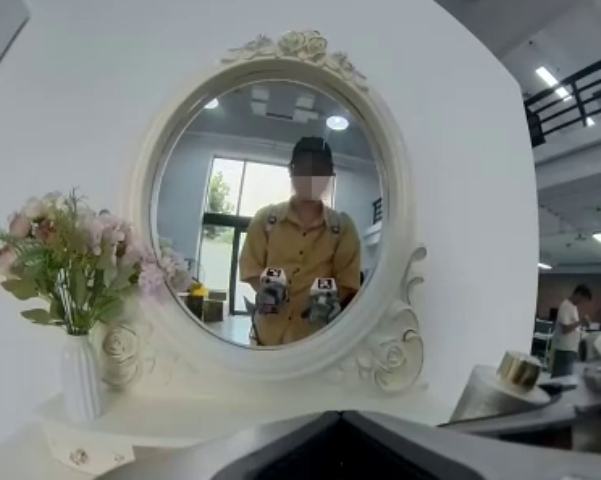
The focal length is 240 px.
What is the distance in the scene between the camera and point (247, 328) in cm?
41.4

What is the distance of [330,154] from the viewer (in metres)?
0.495

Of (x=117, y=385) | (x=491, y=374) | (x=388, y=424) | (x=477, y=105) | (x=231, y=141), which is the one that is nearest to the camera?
(x=388, y=424)

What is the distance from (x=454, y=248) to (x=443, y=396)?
0.361m

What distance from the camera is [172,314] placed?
36.7 cm

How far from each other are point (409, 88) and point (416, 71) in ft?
0.250

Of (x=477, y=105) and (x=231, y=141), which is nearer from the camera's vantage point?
(x=231, y=141)

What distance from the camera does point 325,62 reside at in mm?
464

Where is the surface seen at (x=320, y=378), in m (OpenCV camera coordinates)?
(0.032, 0.249, 0.391)

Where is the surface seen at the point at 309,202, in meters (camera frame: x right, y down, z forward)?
(0.017, -0.073, 0.480)

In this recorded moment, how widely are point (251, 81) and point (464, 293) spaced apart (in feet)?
2.171

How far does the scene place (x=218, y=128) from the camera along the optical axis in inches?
18.34

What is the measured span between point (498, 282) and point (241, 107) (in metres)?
0.743

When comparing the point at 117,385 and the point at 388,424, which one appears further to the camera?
the point at 117,385

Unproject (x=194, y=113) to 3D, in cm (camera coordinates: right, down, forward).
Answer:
(-20.4, -24.5, 44.7)

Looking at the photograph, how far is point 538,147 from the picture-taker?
268.7cm

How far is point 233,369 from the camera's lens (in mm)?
366

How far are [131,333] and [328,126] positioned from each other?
0.532m

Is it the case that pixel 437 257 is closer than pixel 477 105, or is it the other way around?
pixel 437 257

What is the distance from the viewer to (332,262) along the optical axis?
1.501 feet

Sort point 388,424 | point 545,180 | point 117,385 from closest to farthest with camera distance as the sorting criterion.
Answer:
point 388,424 < point 117,385 < point 545,180

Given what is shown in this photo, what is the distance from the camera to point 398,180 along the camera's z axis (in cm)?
46.6

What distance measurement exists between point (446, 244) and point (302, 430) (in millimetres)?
537
